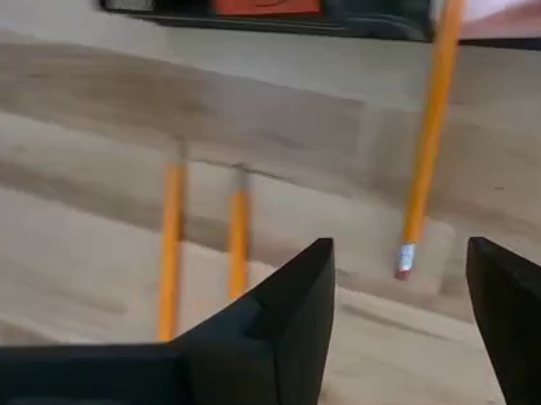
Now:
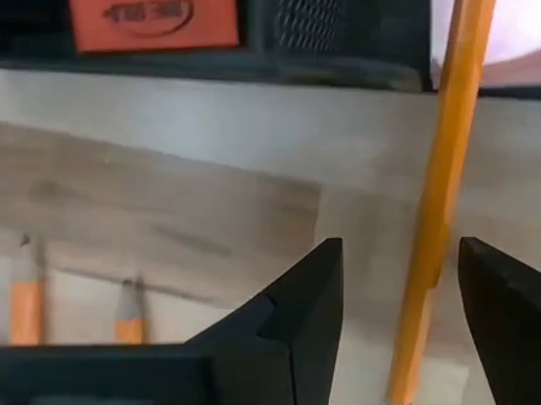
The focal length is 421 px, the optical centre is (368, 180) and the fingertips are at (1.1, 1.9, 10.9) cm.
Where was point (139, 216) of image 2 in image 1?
[247, 123]
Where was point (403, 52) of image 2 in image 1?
[416, 12]
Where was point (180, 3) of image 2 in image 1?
out of view
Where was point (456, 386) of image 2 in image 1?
[448, 237]
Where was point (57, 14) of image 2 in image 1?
out of view
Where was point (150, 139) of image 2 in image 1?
[258, 73]
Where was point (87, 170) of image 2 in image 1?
[216, 93]
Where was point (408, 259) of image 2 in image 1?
[416, 152]
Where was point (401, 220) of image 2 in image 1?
[412, 125]
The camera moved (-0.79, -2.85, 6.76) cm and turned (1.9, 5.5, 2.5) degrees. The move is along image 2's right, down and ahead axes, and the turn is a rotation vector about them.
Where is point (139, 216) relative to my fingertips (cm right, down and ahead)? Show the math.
Match in image 1: (247, 123)
Lens distortion: small
Without the rotation = (247, 123) rotated by (-1.9, -5.5, -2.5) degrees = (200, 142)
Shift in y = 142 - 216 = -74 px
Pixels from centre = 142 - 180 = -38 px
Depth = (focal length * move down - pixels from centre * move ahead) / shift = (421 * (-2.85) - (-38) * 6.76) / (-74) = (-1199.85 - (-256.88)) / (-74) = -942.97 / (-74) = 12.7 cm
Right of the camera = (x - centre x) * depth / focal length = (139 - 368) * 12.7 / 421 = -6.9 cm
Down from the camera = (y - centre y) * depth / focal length = (216 - 180) * 12.7 / 421 = 1.1 cm
From the fingertips = (right, down, depth) - fingertips = (-6.9, 1.1, 12.7) - (1.1, 1.9, 10.9) = (-8.0, -0.8, 1.8) cm
Is that point where the fingertips would close? no
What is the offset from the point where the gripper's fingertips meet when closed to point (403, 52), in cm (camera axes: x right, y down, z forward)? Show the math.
Match in image 1: (416, 12)
Lens distortion: small
Without the rotation = (416, 12) rotated by (-1.9, -5.5, -2.5) degrees = (368, 28)
Shift in x = 368 - 403 = -35 px
Pixels from centre = 368 - 368 = 0 px
Depth = (focal length * move right - pixels from centre * move ahead) / shift = (421 * (-0.79) - 0 * 6.76) / (-35) = (-332.59 - 0) / (-35) = -332.59 / (-35) = 9.5 cm
Right of the camera = (x - centre x) * depth / focal length = (403 - 368) * 9.5 / 421 = 0.8 cm
Down from the camera = (y - centre y) * depth / focal length = (52 - 180) * 9.5 / 421 = -2.9 cm
From the fingertips = (right, down, depth) - fingertips = (0.8, -2.9, 9.5) - (1.1, 1.9, 10.9) = (-0.3, -4.8, -1.4) cm
Is that point where the fingertips would close? no
